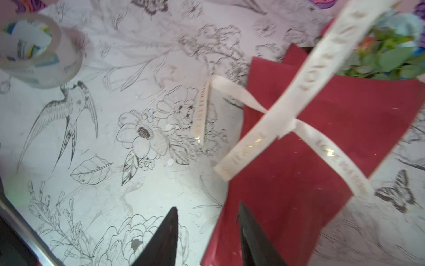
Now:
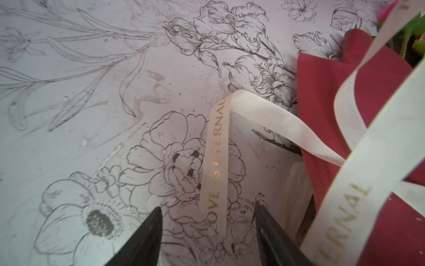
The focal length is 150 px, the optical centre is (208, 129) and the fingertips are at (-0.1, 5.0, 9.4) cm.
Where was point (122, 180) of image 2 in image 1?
[154, 115]
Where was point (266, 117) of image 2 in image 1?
[230, 91]
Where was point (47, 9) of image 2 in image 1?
[118, 31]
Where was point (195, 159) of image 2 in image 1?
[190, 109]
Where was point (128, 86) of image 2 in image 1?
[158, 71]
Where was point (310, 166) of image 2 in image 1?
[246, 112]
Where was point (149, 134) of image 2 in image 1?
[167, 96]
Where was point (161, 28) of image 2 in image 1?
[176, 41]
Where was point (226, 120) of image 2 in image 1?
[207, 89]
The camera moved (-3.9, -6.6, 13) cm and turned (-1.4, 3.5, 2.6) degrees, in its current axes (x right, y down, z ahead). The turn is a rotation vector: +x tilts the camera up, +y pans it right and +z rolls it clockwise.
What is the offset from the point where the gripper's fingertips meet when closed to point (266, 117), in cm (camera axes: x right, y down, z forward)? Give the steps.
Match in image 1: (230, 91)
Lens distortion: small
With the camera's turn undone = (230, 91) rotated by (1.4, -3.5, -2.6) degrees = (219, 87)
Shift in x = 219 - 266 = -47 px
Pixels from centre = 219 - 208 = 11 px
Depth = (focal length × move right - pixels from centre × move ahead) / shift = (150 × (-3.9) - 11 × 13) / (-47) = (-585 - 143) / (-47) = -728 / (-47) = 15.5 cm
Right of the camera = (x - centre x) × depth / focal length = (266 - 208) × 15.5 / 150 = 6.0 cm
Down from the camera = (y - centre y) × depth / focal length = (117 - 129) × 15.5 / 150 = -1.2 cm
From the fingertips = (right, down, depth) - fingertips = (6.0, -1.2, 15.5) - (-0.1, 5.0, 9.4) = (6.1, -6.2, 6.1) cm
Between the fingers? no
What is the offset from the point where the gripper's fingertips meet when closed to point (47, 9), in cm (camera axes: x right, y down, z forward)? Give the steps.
Match in image 1: (118, 31)
Lens distortion: small
With the camera's turn undone = (118, 31) rotated by (1.4, -3.5, -2.6) degrees = (99, 26)
Shift in x = 99 - 47 = 52 px
Pixels from centre = 99 - 208 = -109 px
Depth = (focal length × move right - pixels from centre × move ahead) / shift = (150 × (-3.9) - (-109) × 13) / 52 = (-585 - (-1417)) / 52 = 832 / 52 = 16.0 cm
Right of the camera ≈ -17.2 cm
Down from the camera ≈ -12.0 cm
From the fingertips = (right, down, depth) - fingertips = (-17.2, -12.0, 16.0) - (-0.1, 5.0, 9.4) = (-17.1, -17.0, 6.6) cm
Between the fingers? no
